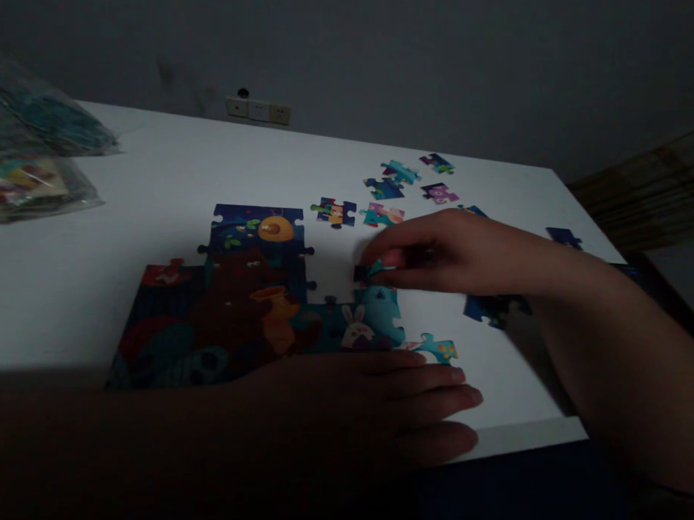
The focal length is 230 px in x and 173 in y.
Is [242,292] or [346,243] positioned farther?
[346,243]

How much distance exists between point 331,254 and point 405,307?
0.10m

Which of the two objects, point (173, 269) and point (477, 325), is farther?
point (477, 325)

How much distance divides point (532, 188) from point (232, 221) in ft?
1.53

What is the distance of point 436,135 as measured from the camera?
1.18 meters

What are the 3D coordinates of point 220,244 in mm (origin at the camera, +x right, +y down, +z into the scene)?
(-119, -20, 206)

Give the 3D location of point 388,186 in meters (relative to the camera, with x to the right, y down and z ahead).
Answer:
(0.054, -0.129, 0.311)

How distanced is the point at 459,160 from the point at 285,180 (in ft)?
0.97

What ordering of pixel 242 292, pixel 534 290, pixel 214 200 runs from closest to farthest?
1. pixel 534 290
2. pixel 242 292
3. pixel 214 200

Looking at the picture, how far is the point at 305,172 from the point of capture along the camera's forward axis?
28.4 cm

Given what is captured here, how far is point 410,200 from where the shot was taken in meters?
0.31

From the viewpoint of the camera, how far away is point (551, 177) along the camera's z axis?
1.438 ft

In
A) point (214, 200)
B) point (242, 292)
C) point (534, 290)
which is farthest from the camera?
point (214, 200)

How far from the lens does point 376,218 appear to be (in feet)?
0.91

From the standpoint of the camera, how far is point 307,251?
9.05 inches

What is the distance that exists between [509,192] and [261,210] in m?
0.38

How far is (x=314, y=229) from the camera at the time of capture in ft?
0.81

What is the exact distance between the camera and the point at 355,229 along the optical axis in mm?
260

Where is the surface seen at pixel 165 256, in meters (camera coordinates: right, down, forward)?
(-0.159, -0.004, 0.187)

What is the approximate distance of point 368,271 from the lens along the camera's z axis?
0.748 feet

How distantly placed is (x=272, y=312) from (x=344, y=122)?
4.375 feet

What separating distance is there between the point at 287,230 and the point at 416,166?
247 millimetres
